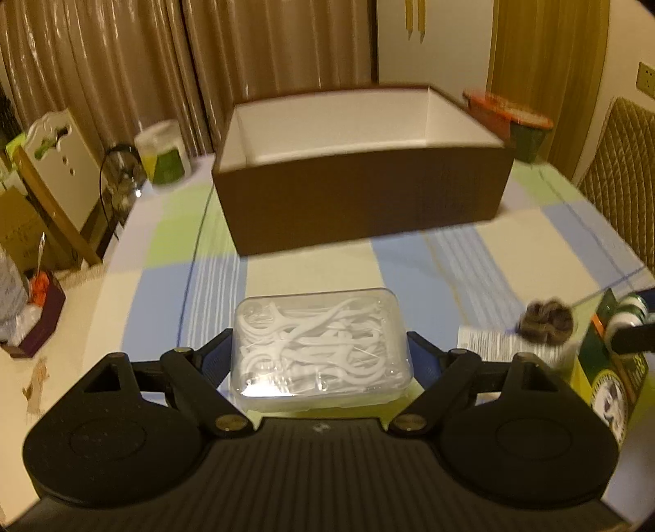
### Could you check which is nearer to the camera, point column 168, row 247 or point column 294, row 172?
point column 294, row 172

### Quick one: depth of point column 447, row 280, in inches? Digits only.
12.2

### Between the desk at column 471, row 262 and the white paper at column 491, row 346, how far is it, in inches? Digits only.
4.5

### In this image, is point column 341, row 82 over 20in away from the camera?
Yes.

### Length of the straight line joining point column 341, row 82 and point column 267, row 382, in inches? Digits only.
56.3

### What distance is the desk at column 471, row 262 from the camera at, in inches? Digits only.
12.8

